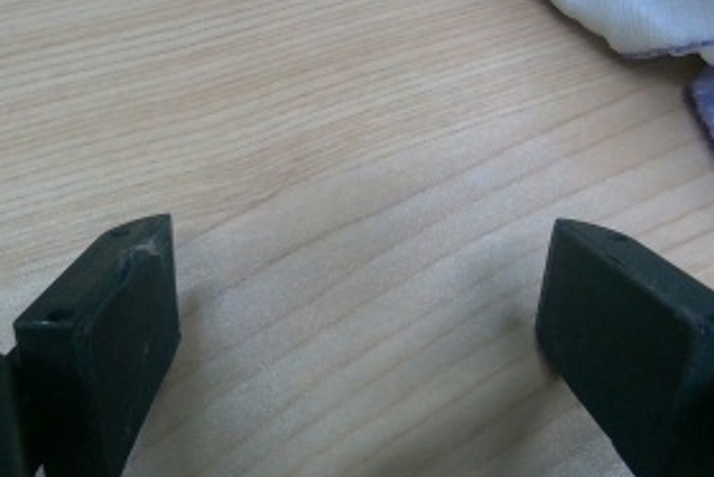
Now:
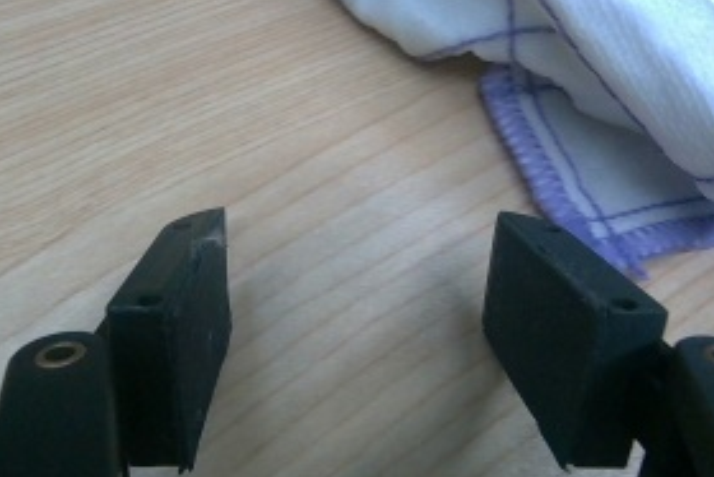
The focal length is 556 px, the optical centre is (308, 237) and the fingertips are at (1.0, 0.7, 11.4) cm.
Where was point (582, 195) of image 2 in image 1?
out of view
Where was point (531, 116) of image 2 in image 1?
out of view
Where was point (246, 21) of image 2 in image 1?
[441, 2]
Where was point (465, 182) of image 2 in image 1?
[675, 187]
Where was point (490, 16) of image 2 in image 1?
out of view
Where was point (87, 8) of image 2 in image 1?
out of view
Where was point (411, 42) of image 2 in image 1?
[625, 38]
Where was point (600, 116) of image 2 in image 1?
out of view
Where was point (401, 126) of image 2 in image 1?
[606, 123]
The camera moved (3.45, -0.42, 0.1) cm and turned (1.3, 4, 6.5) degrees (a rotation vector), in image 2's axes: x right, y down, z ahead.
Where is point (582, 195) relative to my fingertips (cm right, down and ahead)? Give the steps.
Match in image 1: out of view, so can't triangulate
Estimated depth ≈ 12.0 cm
Right of the camera = (x - centre x) * depth / focal length = (582 - 308) * 12.0 / 556 = 5.9 cm
Down from the camera = (y - centre y) * depth / focal length = (195 - 237) * 12.0 / 556 = -0.9 cm
Offset = (right, down, depth) - fingertips = (5.9, -0.9, 12.0) - (1.0, 0.7, 11.4) = (4.9, -1.6, 0.6) cm
Between the fingers? maybe
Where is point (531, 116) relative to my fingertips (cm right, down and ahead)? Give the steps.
Match in image 1: out of view, so can't triangulate
Estimated depth ≈ 12.9 cm
Right of the camera = (x - centre x) * depth / focal length = (531 - 308) * 12.9 / 556 = 5.2 cm
Down from the camera = (y - centre y) * depth / focal length = (116 - 237) * 12.9 / 556 = -2.8 cm
Offset = (right, down, depth) - fingertips = (5.2, -2.8, 12.9) - (1.0, 0.7, 11.4) = (4.2, -3.5, 1.5) cm
Between the fingers? no
